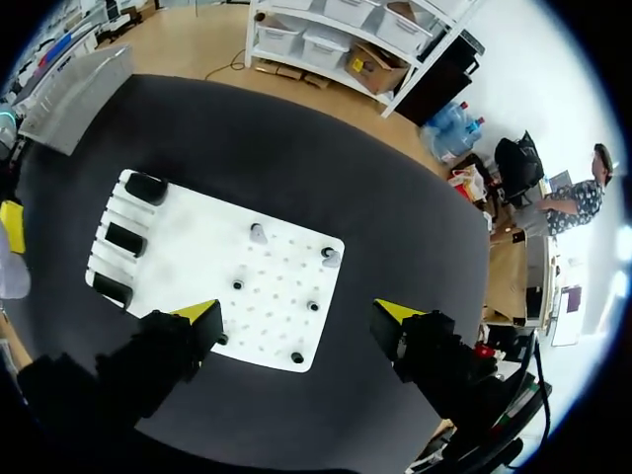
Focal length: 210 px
Please report the distance between the lens and the surface at 208,141. Answer in inches. Answer: About 9.1 inches.
Compared with the surface at 423,128, is the surface at 131,267 closer to the camera? Answer: Yes.
If you measured from the camera, how much farther would the surface at 234,80 be than the surface at 158,274 in inches? Answer: About 38.0 inches.
How far is the surface at 423,128 from the surface at 131,267 in inches? Answer: About 74.9 inches.
